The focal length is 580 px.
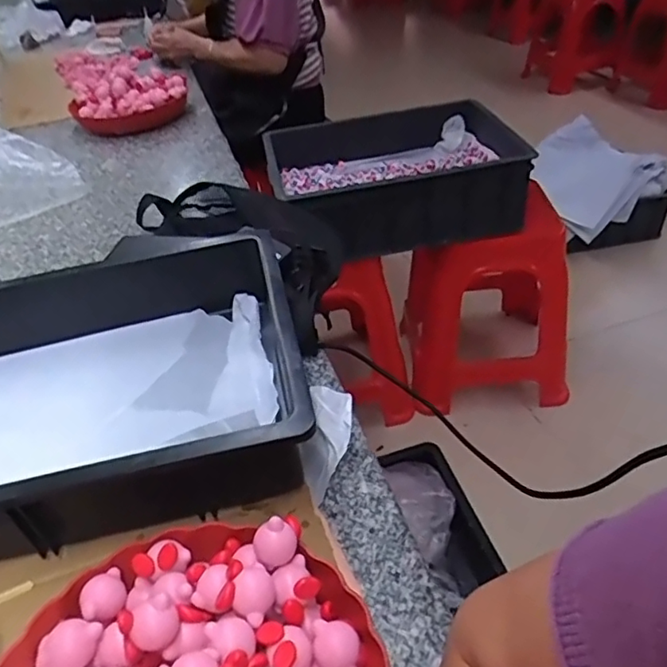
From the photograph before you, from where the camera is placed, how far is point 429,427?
1.567m

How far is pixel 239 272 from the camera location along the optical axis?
2.201 feet

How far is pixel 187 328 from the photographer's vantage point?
2.234ft

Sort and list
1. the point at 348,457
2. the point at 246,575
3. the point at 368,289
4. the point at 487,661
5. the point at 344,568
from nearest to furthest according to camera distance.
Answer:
1. the point at 487,661
2. the point at 246,575
3. the point at 344,568
4. the point at 348,457
5. the point at 368,289

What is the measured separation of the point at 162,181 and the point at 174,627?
834mm

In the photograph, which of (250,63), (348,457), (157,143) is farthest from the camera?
(250,63)

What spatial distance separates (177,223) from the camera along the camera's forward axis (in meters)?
0.881

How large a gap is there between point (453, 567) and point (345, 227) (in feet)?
2.504

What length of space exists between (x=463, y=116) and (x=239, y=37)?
0.588 m

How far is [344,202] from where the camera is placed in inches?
48.53

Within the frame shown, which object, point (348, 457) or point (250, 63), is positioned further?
point (250, 63)

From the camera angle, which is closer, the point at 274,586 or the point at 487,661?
the point at 487,661

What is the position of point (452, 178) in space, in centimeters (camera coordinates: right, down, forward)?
(23.7, -30.8, 116.1)

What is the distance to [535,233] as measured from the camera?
1268 millimetres

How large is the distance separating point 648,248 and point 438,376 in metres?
1.220

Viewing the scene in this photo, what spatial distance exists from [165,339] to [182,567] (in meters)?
0.317

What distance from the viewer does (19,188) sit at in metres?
0.986

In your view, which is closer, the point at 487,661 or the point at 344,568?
the point at 487,661

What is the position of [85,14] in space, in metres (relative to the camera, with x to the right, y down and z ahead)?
(-0.868, -1.116, 2.041)

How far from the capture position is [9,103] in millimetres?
1427

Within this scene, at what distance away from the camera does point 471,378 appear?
158.6 centimetres

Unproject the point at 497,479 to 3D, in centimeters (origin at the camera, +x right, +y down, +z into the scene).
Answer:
(43.6, 38.8, 154.8)

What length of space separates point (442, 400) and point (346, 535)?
1.187m
